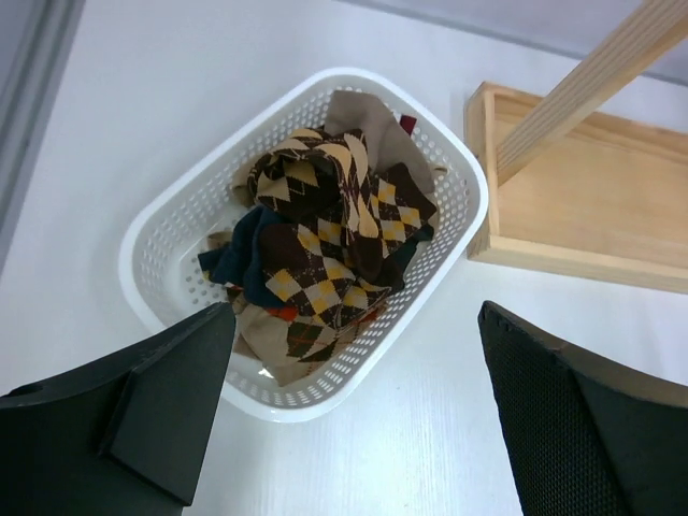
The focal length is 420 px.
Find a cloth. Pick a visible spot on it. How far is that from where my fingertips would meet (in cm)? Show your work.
Where the fingertips would meet: at (352, 312), depth ≈ 14.9 cm
Cloth: at (352, 110), depth ≈ 43.9 cm
Forward = object depth − fingertip depth = 43.9 − 14.9 = 29.0 cm
Right of the fingertips ≈ 0.2 cm
Down from the fingertips ≈ -17.5 cm
Distance = √(forward² + right² + down²) = √(29.0² + 0.2² + (-17.5)²) = 33.9 cm
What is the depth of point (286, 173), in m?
0.423
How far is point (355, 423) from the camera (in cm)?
43.0
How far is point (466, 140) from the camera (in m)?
0.576
